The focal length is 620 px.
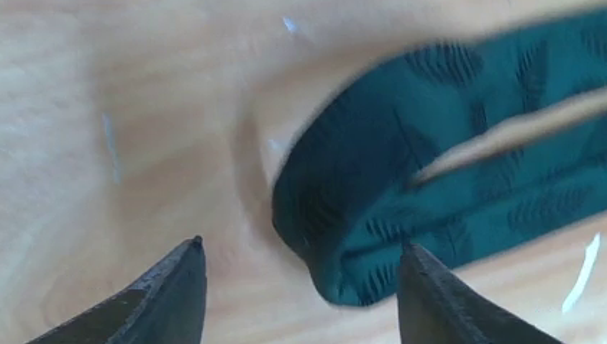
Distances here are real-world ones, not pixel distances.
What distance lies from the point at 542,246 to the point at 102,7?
189 mm

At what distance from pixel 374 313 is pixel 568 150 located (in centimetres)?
9.9

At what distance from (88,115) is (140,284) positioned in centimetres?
10.0

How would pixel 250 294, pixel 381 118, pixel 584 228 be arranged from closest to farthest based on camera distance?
1. pixel 381 118
2. pixel 250 294
3. pixel 584 228

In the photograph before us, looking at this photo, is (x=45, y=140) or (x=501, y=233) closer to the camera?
(x=45, y=140)

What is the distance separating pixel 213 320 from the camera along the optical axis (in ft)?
0.727

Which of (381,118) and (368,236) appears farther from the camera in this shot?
(368,236)

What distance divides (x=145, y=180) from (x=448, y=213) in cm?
11.0

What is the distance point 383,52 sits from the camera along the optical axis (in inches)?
8.56

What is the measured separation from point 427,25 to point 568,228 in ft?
0.343

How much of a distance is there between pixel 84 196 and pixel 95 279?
0.095ft

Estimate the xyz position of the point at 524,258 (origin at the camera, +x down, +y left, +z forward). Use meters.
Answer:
(0.035, -0.090, 0.251)

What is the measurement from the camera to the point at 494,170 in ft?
0.769

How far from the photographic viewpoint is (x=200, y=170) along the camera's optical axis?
0.209 meters

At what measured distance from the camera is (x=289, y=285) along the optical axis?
0.227 meters

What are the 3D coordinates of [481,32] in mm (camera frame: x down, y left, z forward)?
(-51, -64, 225)

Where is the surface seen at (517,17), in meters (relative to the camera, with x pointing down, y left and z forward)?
(-0.056, -0.078, 0.228)

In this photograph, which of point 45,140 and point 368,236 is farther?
point 368,236

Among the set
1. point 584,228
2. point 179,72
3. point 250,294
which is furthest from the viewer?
point 584,228

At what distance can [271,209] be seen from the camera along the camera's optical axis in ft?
0.716

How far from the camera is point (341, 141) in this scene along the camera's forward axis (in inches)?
6.97

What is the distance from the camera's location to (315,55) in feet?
0.694

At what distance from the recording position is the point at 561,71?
231 mm
